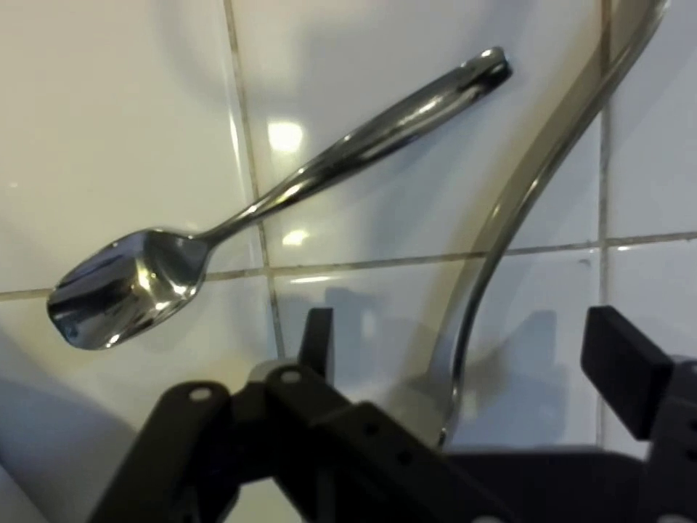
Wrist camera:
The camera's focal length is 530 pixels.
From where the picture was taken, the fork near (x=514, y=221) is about 0.18 m away.
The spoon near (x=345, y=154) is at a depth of 0.17 m.
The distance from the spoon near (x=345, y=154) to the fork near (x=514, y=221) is 0.06 m.
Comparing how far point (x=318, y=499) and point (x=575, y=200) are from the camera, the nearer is point (x=318, y=499).
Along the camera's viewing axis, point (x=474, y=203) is 0.18 m out.
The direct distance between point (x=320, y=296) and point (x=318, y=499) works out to 0.09 m.
